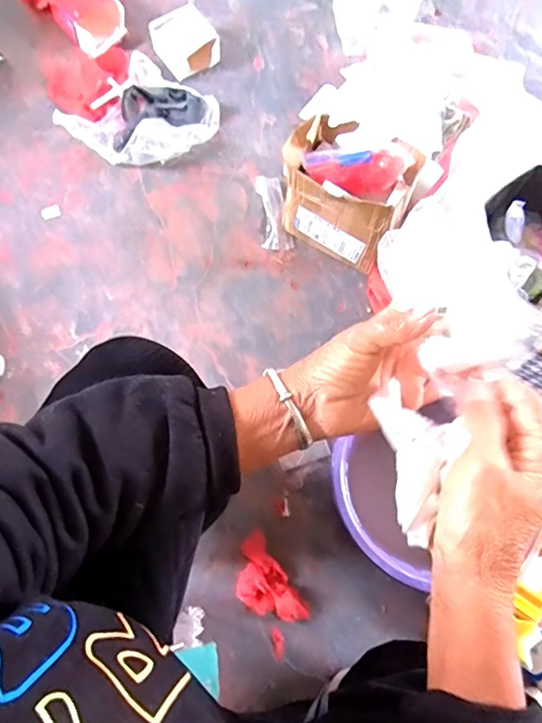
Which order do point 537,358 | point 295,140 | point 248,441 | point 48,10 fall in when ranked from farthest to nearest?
point 48,10, point 295,140, point 537,358, point 248,441

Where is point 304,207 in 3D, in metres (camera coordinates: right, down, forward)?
(0.056, -0.260, 0.840)

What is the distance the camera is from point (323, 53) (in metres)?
1.14

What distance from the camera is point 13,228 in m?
0.92

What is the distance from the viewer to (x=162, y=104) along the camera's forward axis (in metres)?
1.03

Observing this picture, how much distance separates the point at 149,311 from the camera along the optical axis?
875mm

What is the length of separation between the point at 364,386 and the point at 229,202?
0.73 m

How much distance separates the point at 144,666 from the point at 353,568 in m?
0.55

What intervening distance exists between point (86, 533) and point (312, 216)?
683mm

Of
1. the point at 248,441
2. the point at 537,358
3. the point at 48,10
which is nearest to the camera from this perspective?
the point at 248,441

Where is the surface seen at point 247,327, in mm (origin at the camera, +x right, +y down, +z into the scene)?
(-41, -61, 887)

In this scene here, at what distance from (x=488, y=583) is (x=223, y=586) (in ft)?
1.80

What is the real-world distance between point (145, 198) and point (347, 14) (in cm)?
66.2

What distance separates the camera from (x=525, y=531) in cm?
25.6

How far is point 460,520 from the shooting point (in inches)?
10.28

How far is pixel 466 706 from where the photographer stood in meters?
0.25

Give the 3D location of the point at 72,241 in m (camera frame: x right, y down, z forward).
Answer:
(-0.370, -0.224, 0.927)

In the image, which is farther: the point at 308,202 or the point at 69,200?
the point at 69,200

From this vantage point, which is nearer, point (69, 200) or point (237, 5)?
point (69, 200)

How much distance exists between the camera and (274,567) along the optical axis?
73.0 cm

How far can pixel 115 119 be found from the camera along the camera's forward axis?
40.30 inches

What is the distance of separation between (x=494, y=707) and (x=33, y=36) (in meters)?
1.47

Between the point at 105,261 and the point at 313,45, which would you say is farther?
the point at 313,45
